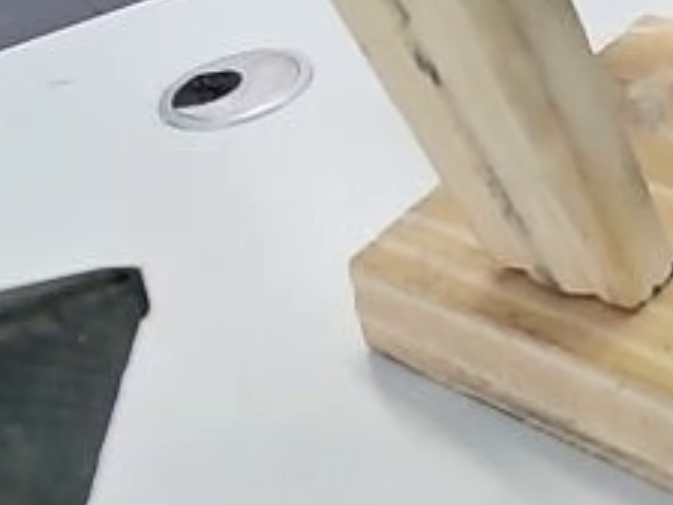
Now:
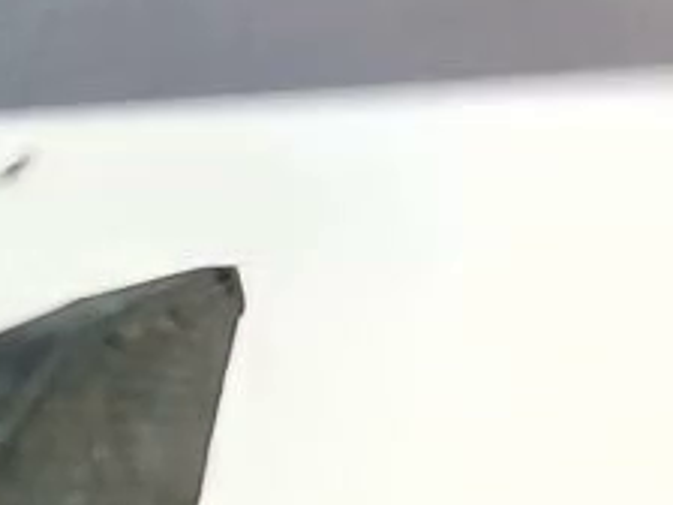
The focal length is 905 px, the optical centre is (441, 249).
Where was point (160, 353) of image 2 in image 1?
on the gripper
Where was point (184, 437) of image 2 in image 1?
on the gripper
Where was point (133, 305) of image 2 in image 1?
on the gripper
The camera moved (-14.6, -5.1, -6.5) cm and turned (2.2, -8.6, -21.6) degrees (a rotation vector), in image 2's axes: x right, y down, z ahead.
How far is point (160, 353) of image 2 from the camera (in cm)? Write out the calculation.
Match in image 1: it moves with the camera, so can't triangulate
Depth by eye ~ 8.4 cm
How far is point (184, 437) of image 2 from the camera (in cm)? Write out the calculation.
Match in image 1: it moves with the camera, so can't triangulate
Depth by eye ~ 8.8 cm
